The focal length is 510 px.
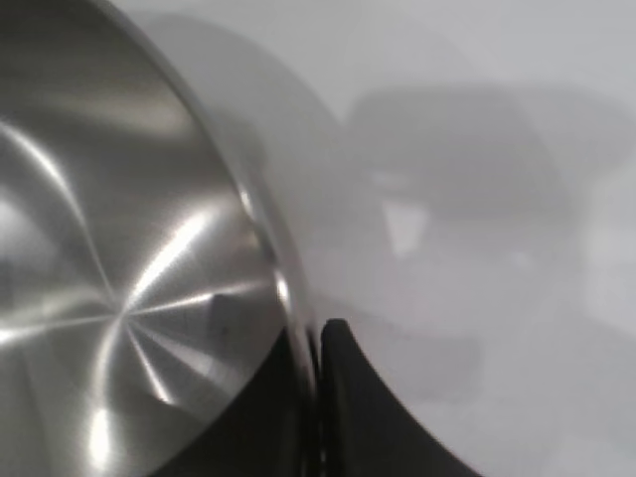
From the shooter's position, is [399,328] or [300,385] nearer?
[300,385]

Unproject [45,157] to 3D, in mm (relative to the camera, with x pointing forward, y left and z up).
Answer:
(166, 89, 23)

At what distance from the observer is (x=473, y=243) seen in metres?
0.18

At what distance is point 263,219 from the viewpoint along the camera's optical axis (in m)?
0.21

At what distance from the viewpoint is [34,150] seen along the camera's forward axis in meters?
0.17

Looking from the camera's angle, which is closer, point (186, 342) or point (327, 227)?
point (186, 342)

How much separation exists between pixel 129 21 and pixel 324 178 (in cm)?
11.3

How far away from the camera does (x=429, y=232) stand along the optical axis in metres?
0.19

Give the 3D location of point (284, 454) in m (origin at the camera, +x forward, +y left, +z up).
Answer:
(0.070, 0.005, -0.031)

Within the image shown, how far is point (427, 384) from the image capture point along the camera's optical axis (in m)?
0.19

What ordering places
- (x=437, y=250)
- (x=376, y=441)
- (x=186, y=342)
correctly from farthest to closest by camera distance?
1. (x=437, y=250)
2. (x=186, y=342)
3. (x=376, y=441)

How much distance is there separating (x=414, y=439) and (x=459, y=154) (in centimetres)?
12.7

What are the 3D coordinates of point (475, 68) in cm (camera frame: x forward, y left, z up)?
(18.0, -5.4, 5.6)

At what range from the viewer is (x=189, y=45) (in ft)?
0.70

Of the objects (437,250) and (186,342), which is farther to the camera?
(437,250)

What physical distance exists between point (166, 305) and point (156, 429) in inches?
1.54

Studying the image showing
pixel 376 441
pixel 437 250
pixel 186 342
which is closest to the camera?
pixel 376 441

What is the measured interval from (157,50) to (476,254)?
15.7 cm

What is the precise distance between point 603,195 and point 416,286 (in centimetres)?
6.9

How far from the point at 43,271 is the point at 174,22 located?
0.12m

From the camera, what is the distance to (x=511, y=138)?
0.581 feet

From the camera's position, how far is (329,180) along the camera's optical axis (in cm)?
19.9

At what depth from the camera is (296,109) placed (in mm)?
201
